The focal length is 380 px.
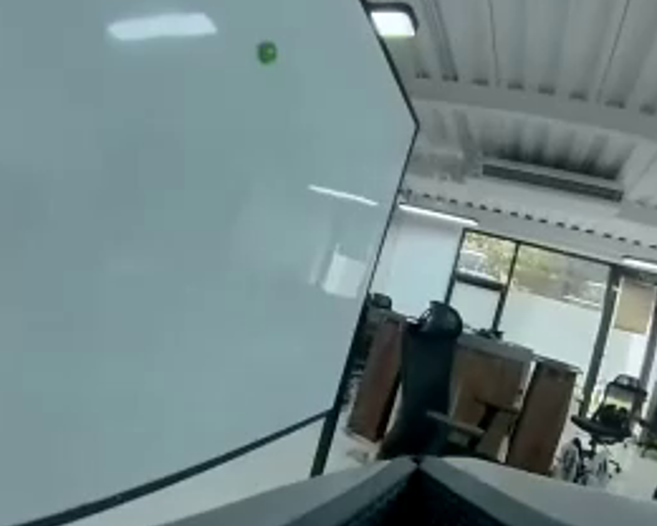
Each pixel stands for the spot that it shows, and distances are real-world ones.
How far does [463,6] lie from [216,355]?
7.845 ft

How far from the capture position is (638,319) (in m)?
3.477

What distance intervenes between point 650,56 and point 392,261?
140.59 inches

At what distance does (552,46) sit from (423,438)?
8.008 ft

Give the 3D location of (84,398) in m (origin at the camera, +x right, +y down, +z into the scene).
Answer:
(-0.286, 0.151, 0.414)

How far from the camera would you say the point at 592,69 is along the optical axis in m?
1.966

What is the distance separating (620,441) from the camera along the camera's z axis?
2952mm

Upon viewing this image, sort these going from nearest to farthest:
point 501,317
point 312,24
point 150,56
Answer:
point 150,56 < point 312,24 < point 501,317

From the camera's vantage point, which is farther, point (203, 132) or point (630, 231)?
point (630, 231)

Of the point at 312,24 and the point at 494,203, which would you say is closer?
the point at 312,24

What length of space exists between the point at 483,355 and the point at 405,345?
76.2 centimetres

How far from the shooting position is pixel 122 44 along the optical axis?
0.356 metres

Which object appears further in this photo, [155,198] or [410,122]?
[410,122]

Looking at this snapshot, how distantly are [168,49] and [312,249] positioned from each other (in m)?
0.472

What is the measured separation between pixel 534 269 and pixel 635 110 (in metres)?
2.265

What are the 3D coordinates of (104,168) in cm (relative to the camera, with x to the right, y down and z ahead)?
(-23.5, -9.6, 38.5)

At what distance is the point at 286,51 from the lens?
0.571 m

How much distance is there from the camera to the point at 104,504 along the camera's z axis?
450 mm

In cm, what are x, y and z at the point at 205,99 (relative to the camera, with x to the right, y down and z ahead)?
(-16.0, -20.3, 47.3)

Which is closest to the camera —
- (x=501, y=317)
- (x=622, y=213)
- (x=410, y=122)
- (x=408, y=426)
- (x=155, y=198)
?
(x=155, y=198)

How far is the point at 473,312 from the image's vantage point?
424.1 cm

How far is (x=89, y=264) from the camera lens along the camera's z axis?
39.6 centimetres

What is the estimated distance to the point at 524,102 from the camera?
8.148 feet
